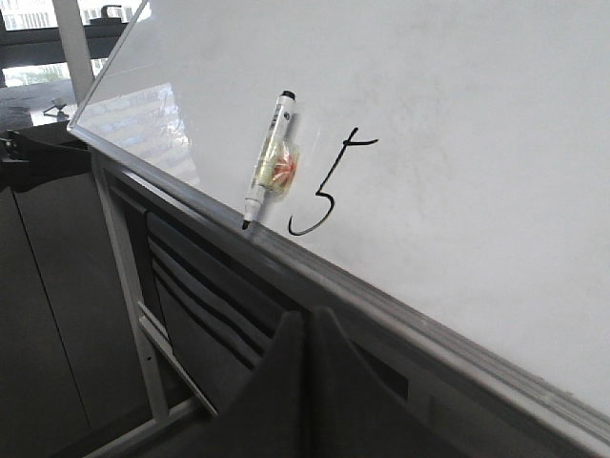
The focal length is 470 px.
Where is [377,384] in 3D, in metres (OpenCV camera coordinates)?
(0.012, 0.028, 0.080)

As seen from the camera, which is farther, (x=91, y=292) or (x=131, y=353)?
(x=131, y=353)

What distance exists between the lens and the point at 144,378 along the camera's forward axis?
1.15 m

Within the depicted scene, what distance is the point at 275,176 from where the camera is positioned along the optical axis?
1.297ft

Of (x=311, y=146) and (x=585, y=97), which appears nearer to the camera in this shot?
(x=585, y=97)

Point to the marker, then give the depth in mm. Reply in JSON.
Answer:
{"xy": [268, 160], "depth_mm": 395}

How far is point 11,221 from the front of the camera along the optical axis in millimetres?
868

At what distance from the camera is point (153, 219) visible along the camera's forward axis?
732mm

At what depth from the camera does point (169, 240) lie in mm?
694

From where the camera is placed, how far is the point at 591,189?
248 mm

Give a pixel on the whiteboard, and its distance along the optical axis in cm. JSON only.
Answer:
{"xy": [477, 144], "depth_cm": 30.1}

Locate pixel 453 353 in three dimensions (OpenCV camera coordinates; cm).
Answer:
(7.9, 7.4, 25.7)

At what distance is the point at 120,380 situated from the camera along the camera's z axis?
3.669 ft

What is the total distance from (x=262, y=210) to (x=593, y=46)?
265 millimetres

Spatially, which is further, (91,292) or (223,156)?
(91,292)

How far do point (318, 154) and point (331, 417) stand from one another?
33.2 cm

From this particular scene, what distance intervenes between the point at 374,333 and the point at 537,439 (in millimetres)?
106

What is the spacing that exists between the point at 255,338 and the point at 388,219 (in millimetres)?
284

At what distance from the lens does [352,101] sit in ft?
1.28
